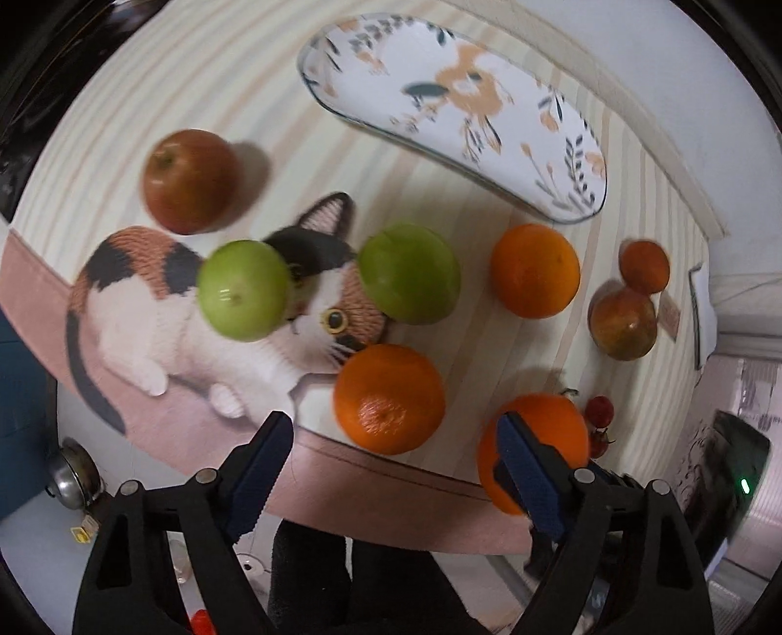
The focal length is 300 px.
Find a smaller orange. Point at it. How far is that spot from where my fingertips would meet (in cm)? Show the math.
Where the fingertips would meet: at (392, 409), depth ≈ 13.1 cm
Smaller orange: at (390, 398), depth ≈ 15.9 cm
Ahead = object depth − fingertip depth = 15.9 − 13.1 = 2.8 cm
Right of the fingertips ≈ -0.1 cm
Down from the fingertips ≈ 0.1 cm
Distance = √(ahead² + right² + down²) = √(2.8² + (-0.1)² + 0.1²) = 2.8 cm
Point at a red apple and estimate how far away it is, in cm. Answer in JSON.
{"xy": [190, 181], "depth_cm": 11.7}
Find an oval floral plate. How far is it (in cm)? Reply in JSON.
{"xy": [455, 107], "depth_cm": 19.6}
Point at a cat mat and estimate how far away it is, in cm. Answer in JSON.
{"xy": [146, 312], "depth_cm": 16.5}
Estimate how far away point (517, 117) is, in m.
0.21
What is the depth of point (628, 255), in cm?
22.1
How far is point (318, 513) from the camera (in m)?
0.20
